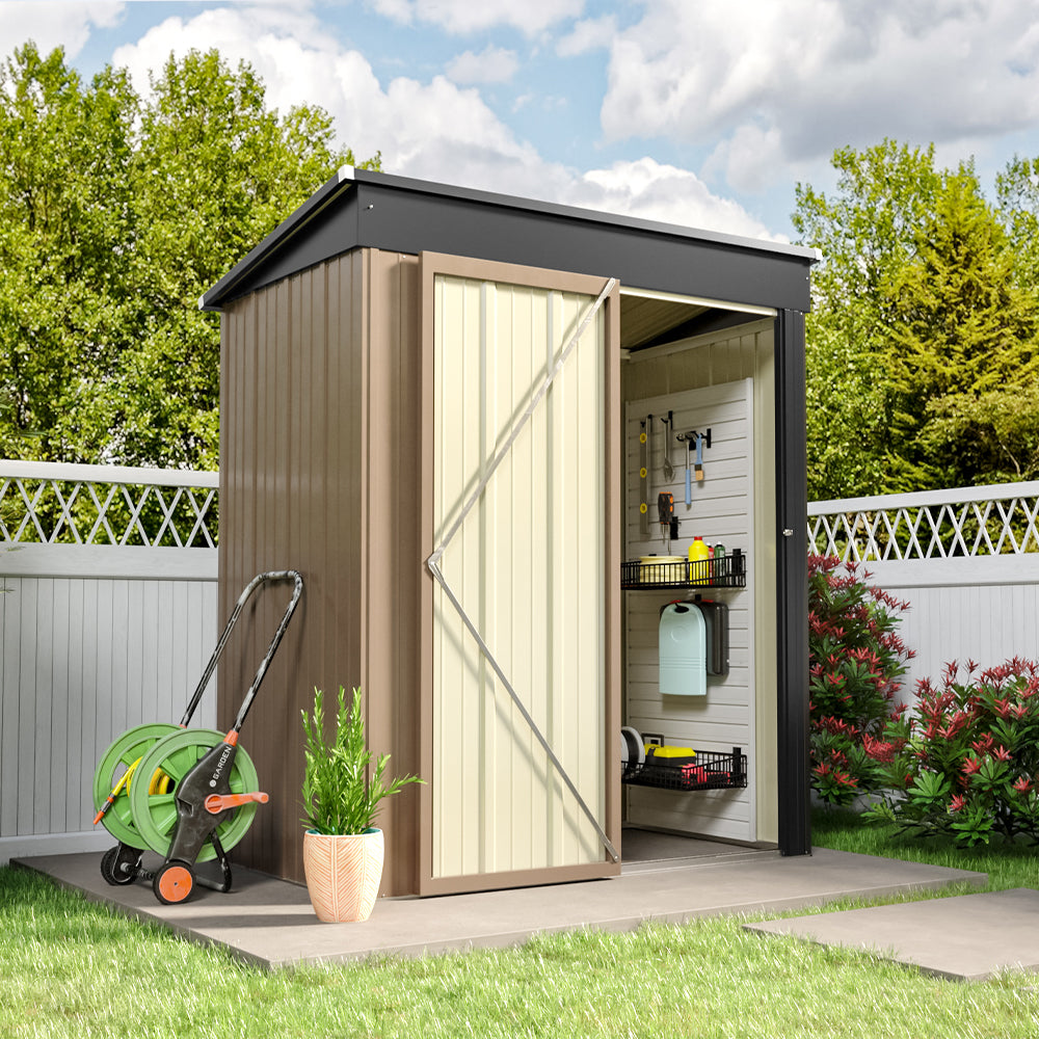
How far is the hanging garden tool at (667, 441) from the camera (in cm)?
690.6
